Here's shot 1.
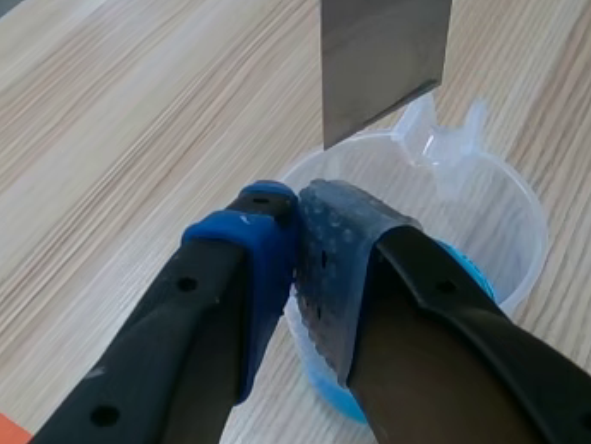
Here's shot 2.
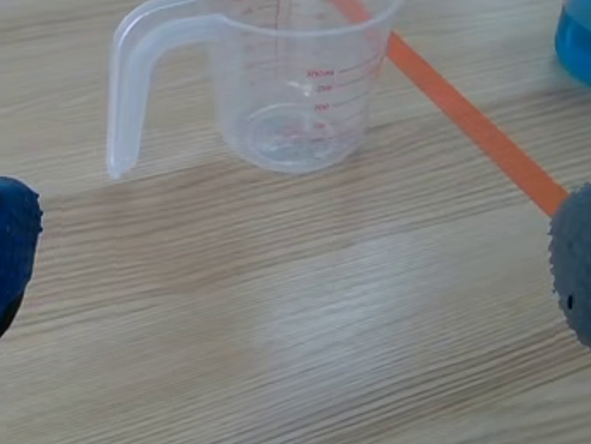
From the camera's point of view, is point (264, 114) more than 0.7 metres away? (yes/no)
No

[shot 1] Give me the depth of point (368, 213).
Depth: 0.117 metres.

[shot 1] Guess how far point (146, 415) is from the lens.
I'd say 0.068 metres.

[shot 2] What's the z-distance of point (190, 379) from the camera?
0.255 metres or so.

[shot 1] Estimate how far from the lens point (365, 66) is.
Looks like 0.169 metres.

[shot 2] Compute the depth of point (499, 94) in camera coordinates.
It's about 0.410 metres away.

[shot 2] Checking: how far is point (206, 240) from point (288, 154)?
0.062 metres or so.

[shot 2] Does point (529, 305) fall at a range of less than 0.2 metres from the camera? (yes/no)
No

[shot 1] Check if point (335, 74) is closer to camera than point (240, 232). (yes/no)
No

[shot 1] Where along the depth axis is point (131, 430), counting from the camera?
The camera is 0.066 metres from point (131, 430).

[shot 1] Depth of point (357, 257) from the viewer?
About 0.111 metres from the camera.

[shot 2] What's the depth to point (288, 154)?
It's about 0.335 metres away.

